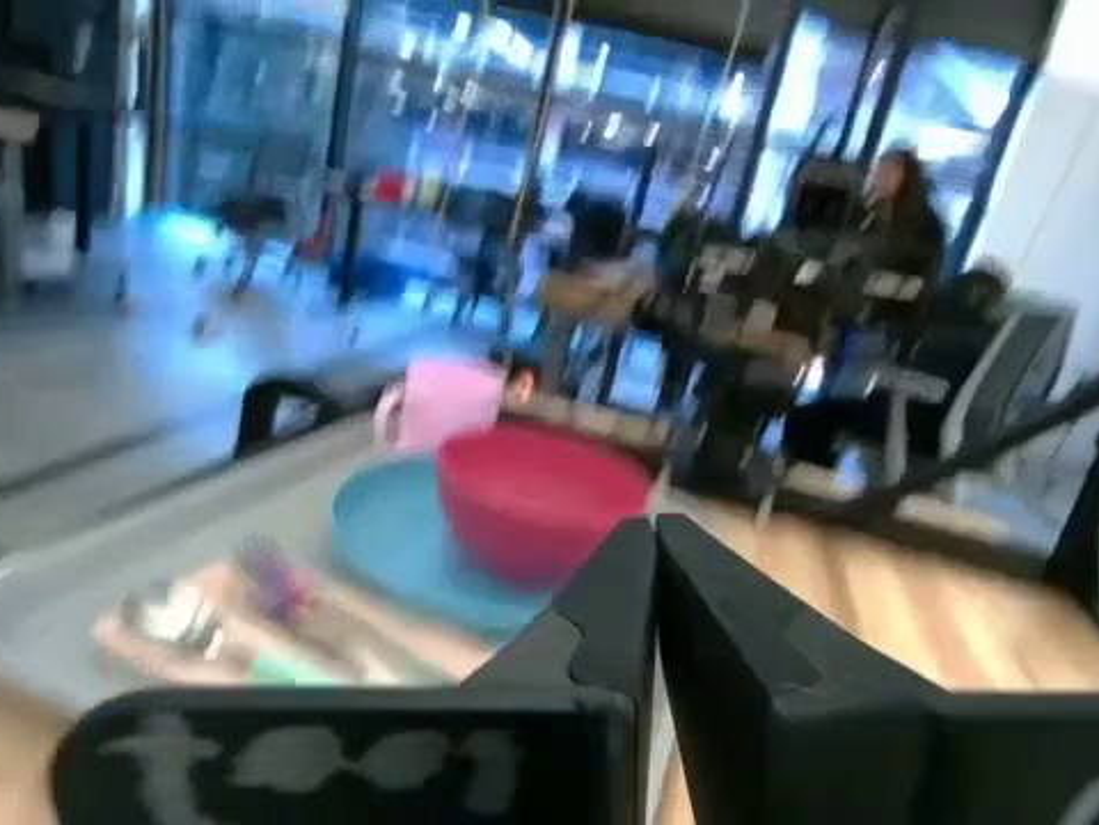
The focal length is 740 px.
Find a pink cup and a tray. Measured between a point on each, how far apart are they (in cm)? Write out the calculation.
Pink cup: at (443, 402), depth ≈ 67.0 cm
Tray: at (30, 608), depth ≈ 37.7 cm
Difference in the image plane ≈ 19.1 cm
Depth difference = 67.0 - 37.7 = 29.3 cm
Total distance = sqrt(difference in the image plane^2 + depth difference^2) = sqrt(19.1^2 + 29.3^2) = 35.0 cm
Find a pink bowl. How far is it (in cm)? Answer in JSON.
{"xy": [571, 491], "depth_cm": 56.4}
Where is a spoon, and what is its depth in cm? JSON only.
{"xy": [168, 615], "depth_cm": 39.0}
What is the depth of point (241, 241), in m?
4.796
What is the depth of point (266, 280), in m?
4.830
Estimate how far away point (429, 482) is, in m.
0.614
